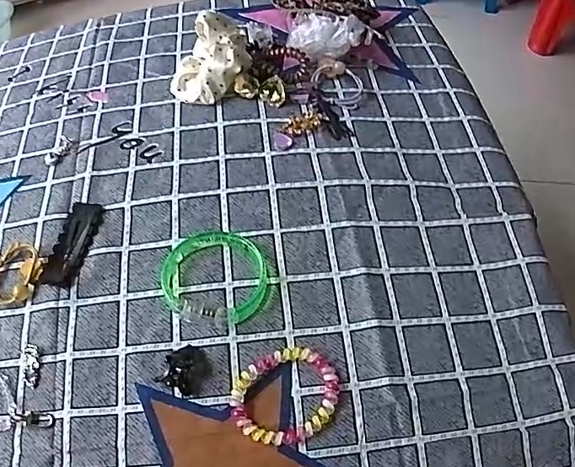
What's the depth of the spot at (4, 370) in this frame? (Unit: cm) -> ~33.2 cm
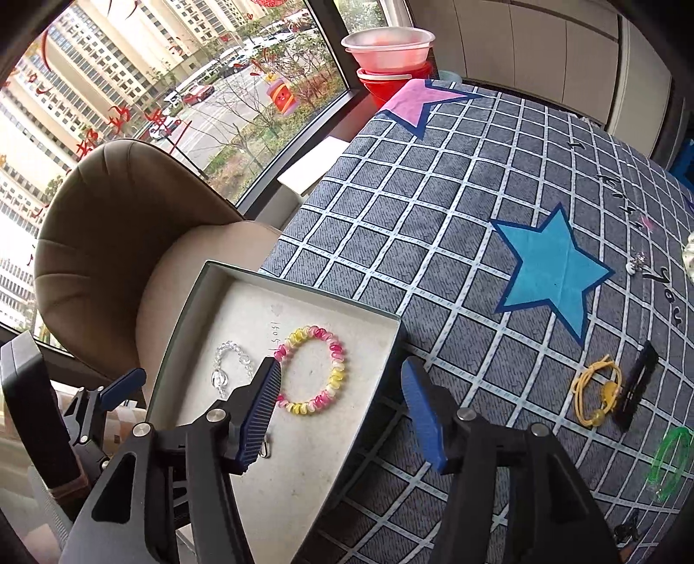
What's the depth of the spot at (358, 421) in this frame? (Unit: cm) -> ~18.3 cm
